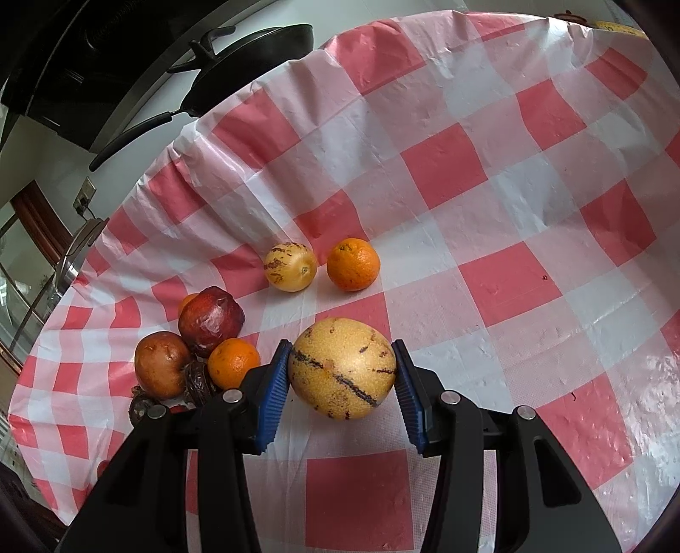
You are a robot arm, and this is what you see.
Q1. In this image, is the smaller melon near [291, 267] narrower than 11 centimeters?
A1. Yes.

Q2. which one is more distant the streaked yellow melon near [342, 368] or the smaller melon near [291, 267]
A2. The smaller melon.

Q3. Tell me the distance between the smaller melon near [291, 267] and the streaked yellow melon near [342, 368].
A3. Approximately 13.2 centimeters.

